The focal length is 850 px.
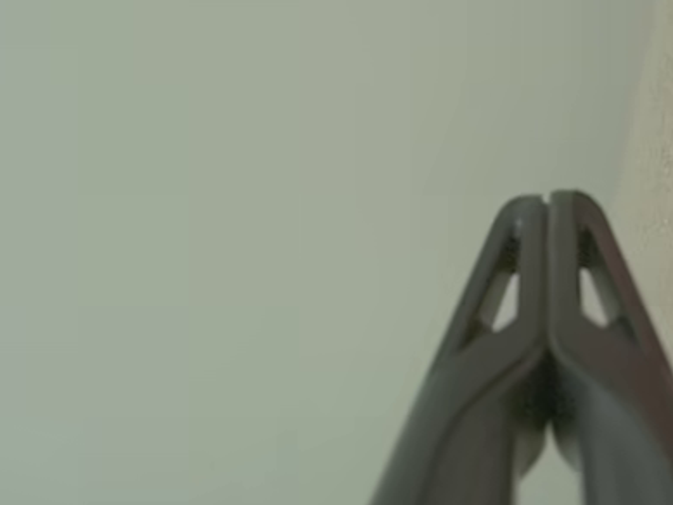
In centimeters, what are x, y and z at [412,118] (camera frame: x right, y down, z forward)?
(7.3, -13.1, 83.5)

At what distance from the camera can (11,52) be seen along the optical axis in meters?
0.838

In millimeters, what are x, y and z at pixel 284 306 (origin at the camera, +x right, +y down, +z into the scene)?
(-54, 59, 996)

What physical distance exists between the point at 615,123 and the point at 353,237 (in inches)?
11.86

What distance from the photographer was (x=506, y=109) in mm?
817

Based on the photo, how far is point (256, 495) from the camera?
120.3 centimetres

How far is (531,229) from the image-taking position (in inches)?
3.65

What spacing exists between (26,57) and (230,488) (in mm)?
619

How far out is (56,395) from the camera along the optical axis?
3.655ft

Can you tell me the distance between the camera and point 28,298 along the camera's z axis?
1022mm

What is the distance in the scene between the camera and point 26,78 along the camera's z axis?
853 millimetres

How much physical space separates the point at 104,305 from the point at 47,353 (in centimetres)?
10.8

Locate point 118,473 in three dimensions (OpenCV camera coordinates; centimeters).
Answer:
(-26.6, 27.5, 119.5)

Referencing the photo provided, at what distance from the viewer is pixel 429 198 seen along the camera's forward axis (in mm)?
891

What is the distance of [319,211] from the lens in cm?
91.2

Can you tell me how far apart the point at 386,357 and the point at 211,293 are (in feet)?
0.695
